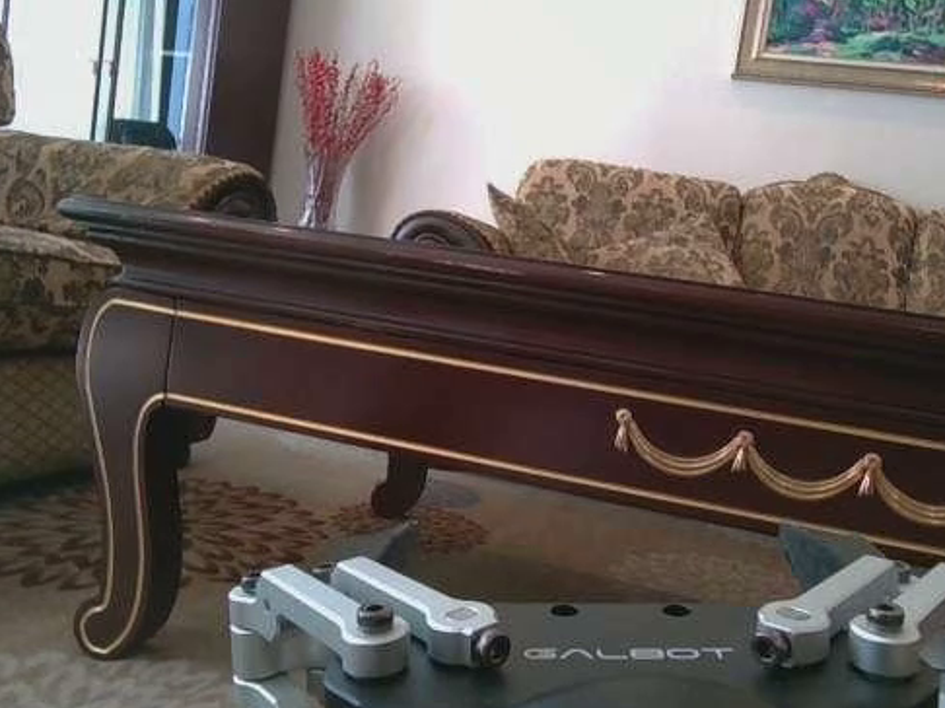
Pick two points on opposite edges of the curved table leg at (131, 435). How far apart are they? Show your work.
True size: about 40.5 cm
Edge pixels: (128, 652), (133, 298)
Size in pixels = sqrt((133 - 128)^2 + (652 - 298)^2) = 354 px
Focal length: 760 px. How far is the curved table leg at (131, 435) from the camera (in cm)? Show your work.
Distance = focal length * true size / size in pixels = 760 * 40.5 / 354 = 86.9 cm
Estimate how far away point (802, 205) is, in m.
2.400
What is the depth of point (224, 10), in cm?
271.8
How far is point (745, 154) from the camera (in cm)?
269.0
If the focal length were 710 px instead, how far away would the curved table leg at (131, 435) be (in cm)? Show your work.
Distance = focal length * true size / size in pixels = 710 * 40.5 / 354 = 81.2 cm
